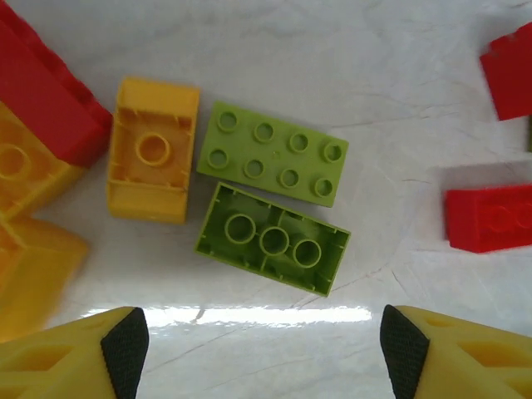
Which of the studs-up green brick located at (x=273, y=154) or the yellow brick located at (x=152, y=150) does not have the other one to its left, from the camera's view? the yellow brick
Which way should the yellow brick located at (x=152, y=150) be pushed to move it toward the middle of the photo, right or left? right
If fog creeps into the image from the bottom edge, which of the upturned green brick located at (x=273, y=241) or the yellow brick located at (x=152, y=150) is swallowed first? the upturned green brick
